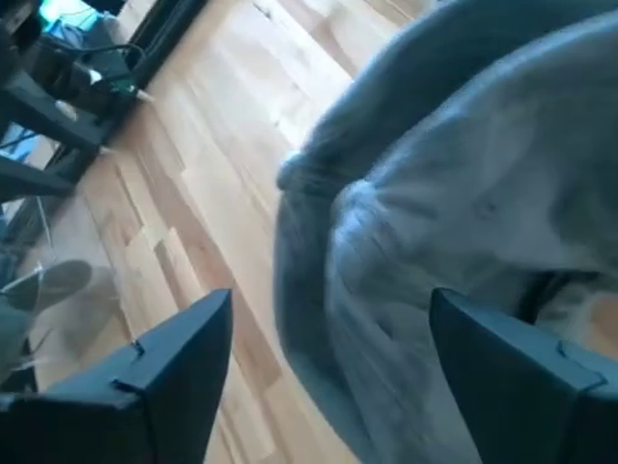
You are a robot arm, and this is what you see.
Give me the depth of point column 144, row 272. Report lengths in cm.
Roughly 53.3 cm from the viewpoint.

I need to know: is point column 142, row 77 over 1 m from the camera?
no

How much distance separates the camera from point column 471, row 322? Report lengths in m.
Maybe 0.086 m.

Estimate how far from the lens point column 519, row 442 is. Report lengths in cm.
Its depth is about 7.2 cm.

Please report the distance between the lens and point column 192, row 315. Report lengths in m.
0.086 m.

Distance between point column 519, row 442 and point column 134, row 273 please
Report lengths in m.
I'd say 0.543 m.

